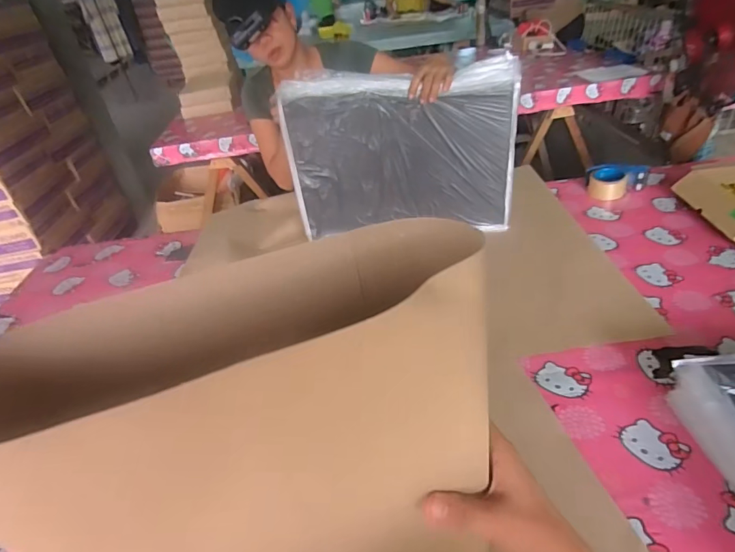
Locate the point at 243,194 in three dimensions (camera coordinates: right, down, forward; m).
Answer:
(-0.738, -0.487, 2.717)

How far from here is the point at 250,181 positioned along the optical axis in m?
2.696

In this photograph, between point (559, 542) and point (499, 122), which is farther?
point (499, 122)

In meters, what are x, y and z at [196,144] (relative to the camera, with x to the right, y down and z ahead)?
(-0.857, -0.660, 2.295)

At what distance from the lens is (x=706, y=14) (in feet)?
5.014

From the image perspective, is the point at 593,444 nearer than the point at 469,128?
Yes

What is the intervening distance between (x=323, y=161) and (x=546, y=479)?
33.05 inches

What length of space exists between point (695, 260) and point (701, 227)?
152 millimetres

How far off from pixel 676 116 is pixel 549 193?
4.233 ft

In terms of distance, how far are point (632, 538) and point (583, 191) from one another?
1017 mm

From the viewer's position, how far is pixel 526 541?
32.5 centimetres

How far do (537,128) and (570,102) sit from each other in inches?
8.27

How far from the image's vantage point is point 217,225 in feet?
4.683

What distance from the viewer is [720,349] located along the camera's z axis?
79.6cm

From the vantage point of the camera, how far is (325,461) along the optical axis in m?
0.257

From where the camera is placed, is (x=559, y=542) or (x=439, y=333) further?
(x=559, y=542)

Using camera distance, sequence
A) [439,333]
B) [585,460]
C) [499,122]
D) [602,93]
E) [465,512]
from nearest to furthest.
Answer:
[439,333]
[465,512]
[585,460]
[499,122]
[602,93]

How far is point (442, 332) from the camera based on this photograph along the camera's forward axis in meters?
0.234

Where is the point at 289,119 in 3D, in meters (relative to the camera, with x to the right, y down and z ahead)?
(-0.185, -0.372, 1.078)

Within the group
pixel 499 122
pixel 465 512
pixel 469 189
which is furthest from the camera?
pixel 469 189

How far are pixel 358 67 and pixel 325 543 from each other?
126.9cm

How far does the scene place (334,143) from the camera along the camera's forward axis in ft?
3.613

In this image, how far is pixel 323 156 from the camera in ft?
3.681
